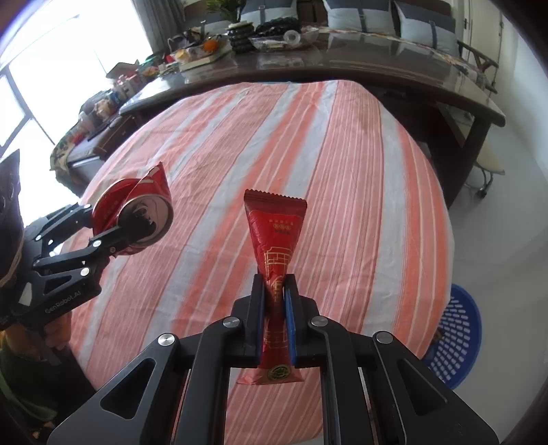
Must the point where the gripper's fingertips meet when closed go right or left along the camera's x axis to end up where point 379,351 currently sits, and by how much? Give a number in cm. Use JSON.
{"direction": "right", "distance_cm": 3.8}

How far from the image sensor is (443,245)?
6.26 inches

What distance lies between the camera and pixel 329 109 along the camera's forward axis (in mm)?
300

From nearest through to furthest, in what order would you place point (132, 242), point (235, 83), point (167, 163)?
point (132, 242) < point (167, 163) < point (235, 83)

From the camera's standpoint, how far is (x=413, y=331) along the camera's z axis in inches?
5.13

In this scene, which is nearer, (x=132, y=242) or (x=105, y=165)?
(x=132, y=242)

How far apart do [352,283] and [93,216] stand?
22.4cm

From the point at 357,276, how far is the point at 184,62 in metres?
0.90

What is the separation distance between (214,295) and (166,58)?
78.38 inches

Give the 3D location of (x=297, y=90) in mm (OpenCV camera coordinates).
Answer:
(51, -274, 362)

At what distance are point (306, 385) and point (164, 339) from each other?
12.6 centimetres

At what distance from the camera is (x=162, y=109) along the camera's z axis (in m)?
0.56

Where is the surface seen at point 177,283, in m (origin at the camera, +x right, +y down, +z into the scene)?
(-0.097, 0.060, 0.198)

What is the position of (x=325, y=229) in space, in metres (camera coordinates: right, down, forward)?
(0.052, 0.003, 0.200)

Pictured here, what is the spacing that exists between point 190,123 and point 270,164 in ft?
0.77

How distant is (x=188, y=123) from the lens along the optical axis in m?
0.37

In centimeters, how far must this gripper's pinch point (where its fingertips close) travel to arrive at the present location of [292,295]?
3.4

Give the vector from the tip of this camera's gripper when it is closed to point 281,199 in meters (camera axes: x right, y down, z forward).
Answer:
(0.006, -0.054, 0.011)

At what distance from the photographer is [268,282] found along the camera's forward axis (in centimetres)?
11.0

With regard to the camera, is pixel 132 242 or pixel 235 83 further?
pixel 235 83

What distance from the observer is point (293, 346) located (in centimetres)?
7.0

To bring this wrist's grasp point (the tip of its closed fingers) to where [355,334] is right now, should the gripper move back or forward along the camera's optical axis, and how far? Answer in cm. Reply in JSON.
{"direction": "back", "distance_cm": 5.5}

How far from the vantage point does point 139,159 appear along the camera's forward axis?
344 mm

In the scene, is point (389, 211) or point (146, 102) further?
point (146, 102)

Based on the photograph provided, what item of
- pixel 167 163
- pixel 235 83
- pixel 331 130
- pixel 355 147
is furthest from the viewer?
pixel 235 83

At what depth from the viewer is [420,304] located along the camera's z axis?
0.14 m

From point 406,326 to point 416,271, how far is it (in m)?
0.05
